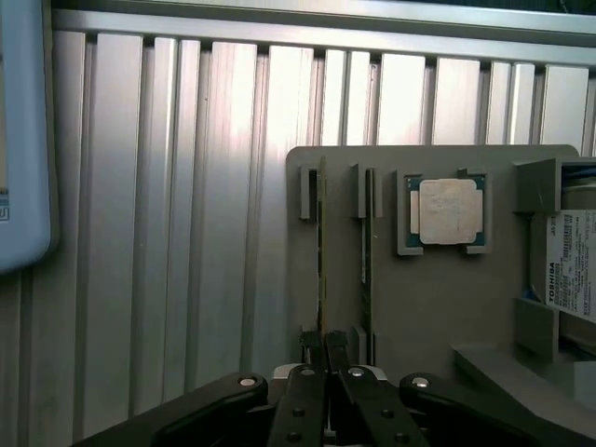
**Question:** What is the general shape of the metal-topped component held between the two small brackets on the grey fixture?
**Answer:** Roughly square.

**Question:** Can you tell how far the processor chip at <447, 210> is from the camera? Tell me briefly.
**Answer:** Its depth is about 9.5 inches.

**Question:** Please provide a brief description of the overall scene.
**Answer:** A grey fixture holding several computer components, including a processor and a drive with a printed label, rests on a ribbed metallic surface. A dark gripper extends from the bottom of the view toward thin boards standing upright in slots. Part of a light blue object is visible at the left edge.

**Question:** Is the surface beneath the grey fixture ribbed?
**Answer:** Yes, it is ribbed.

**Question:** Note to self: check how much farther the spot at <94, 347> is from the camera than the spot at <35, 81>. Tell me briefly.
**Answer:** My estimate is 1.4 inches.

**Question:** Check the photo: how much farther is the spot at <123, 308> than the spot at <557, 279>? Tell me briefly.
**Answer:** It's 1.4 inches farther away.

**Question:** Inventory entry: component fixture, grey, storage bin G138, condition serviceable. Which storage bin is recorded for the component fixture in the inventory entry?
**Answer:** The recorded storage bin is G138.

